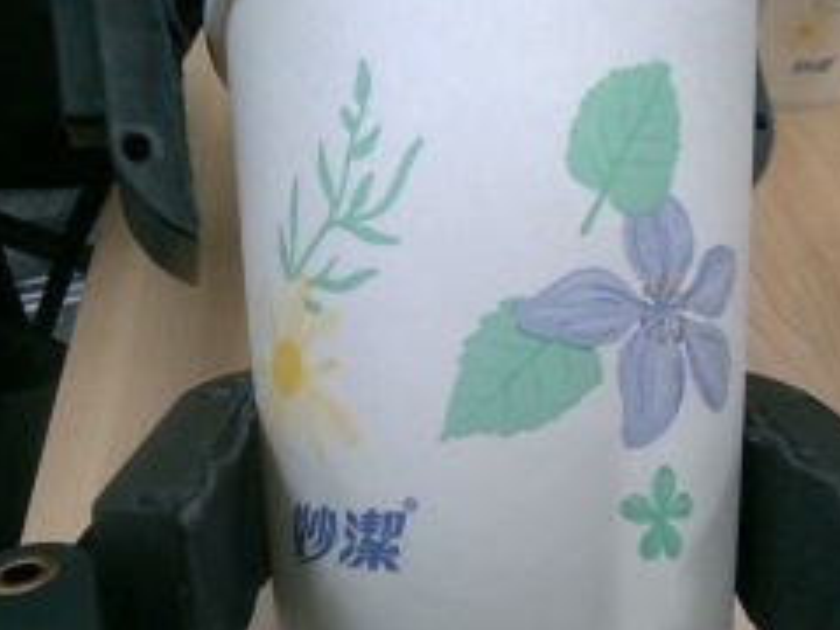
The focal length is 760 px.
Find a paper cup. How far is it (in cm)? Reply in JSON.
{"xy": [495, 113], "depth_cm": 6.8}
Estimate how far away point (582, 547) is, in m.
0.073
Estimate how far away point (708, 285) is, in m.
0.074
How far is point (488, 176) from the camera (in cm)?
6.8
